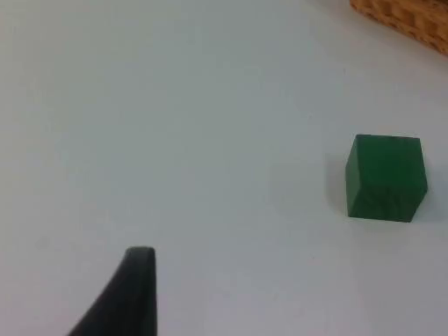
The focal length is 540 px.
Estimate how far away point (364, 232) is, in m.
0.433
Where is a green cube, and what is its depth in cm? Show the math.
Position in the image: (385, 177)
Endpoints: (384, 220), (388, 135)
Span in pixels = √((388 - 384)² + (220 - 135)²) = 85 px
Actual span ≈ 6.8 cm
Distance = focal length · actual span / span in pixels = 540 · 6.8 / 85 = 43.2 cm
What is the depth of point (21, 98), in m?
0.559
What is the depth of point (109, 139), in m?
0.514
